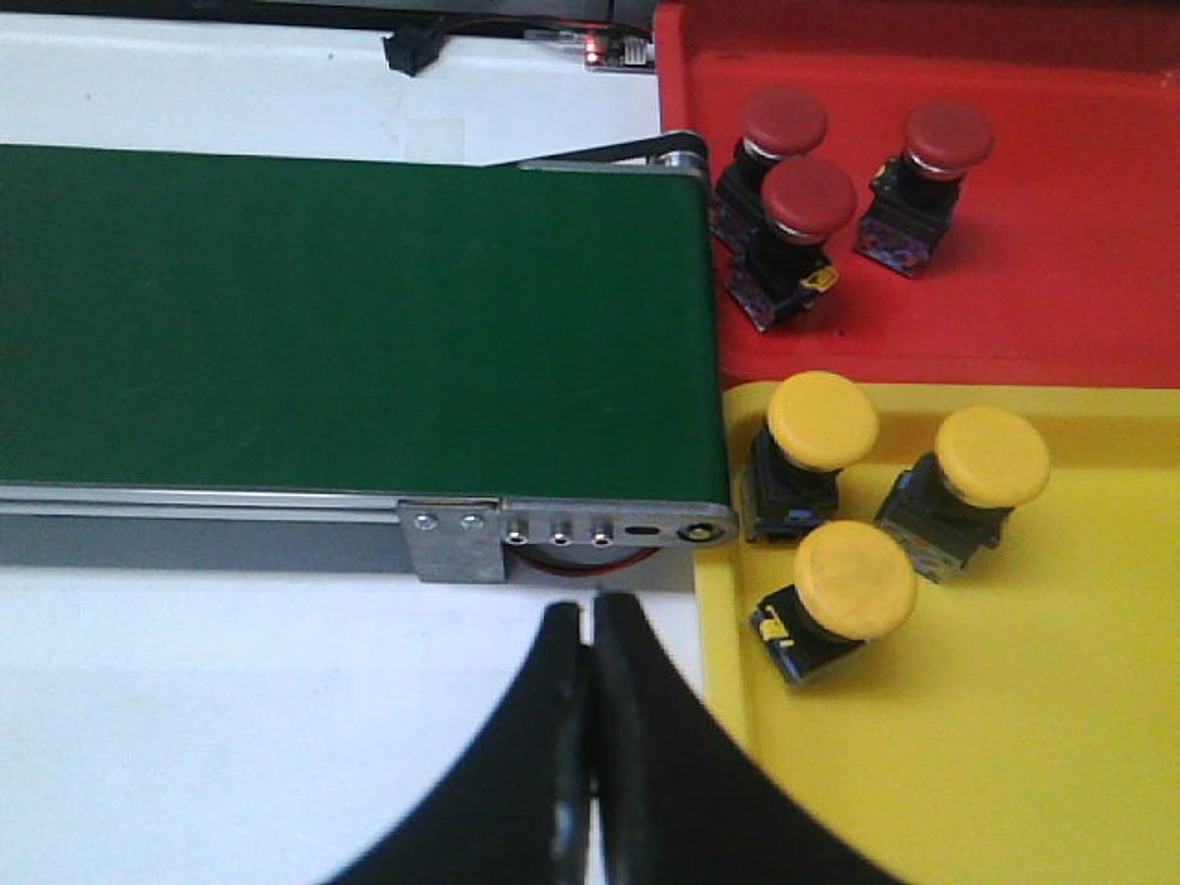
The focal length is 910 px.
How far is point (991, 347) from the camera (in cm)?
42.2
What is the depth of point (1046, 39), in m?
0.508
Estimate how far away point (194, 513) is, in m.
0.301
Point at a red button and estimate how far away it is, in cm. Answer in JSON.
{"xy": [784, 118], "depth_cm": 38.4}
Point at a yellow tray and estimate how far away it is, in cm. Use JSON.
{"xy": [989, 745], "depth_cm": 33.0}
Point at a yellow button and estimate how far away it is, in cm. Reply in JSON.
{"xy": [854, 572], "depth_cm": 28.2}
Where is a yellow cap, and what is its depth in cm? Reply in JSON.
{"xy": [992, 456], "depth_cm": 30.4}
